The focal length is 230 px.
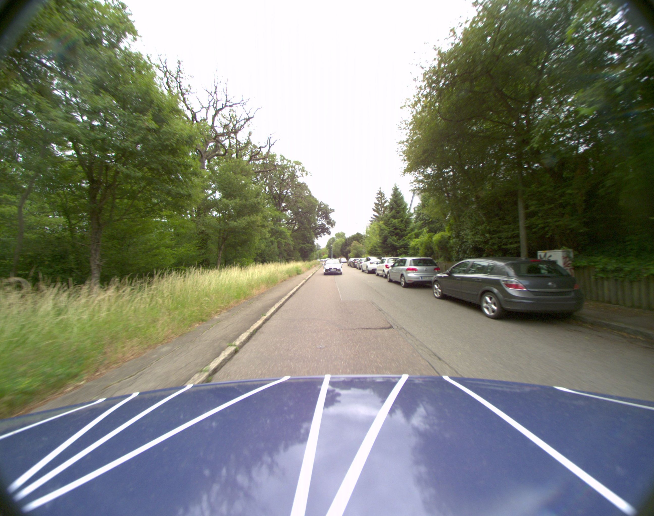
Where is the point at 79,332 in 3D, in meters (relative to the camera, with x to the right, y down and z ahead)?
(-4.27, 1.24, 3.94)

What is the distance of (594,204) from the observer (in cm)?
659

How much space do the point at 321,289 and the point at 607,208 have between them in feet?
36.0

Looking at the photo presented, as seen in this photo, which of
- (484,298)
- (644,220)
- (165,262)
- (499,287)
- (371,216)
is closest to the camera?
(499,287)

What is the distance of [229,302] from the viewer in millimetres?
7350

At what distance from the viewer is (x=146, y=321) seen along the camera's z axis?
4911 millimetres

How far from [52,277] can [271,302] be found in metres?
6.93

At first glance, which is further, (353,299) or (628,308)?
(353,299)

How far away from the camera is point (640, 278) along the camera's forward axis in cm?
517

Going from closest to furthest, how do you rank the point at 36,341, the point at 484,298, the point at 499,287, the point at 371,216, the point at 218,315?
the point at 36,341 < the point at 499,287 < the point at 484,298 < the point at 218,315 < the point at 371,216

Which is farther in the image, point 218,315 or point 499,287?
point 218,315

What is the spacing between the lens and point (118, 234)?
918 centimetres

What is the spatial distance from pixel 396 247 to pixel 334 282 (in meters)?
13.2

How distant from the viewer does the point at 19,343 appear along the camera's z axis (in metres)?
3.34

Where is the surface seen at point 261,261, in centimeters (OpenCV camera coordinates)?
(-886, 11, 3023)

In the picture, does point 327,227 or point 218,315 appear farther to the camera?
point 327,227

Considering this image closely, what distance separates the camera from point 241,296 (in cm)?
830

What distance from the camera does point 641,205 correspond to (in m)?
6.78

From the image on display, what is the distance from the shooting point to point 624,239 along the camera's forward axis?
6.99 m

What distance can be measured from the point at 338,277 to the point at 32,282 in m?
15.0

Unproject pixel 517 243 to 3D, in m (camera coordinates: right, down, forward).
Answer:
(7.05, -0.64, 8.55)

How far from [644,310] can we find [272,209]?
1437 inches

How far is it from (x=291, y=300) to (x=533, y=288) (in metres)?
7.40
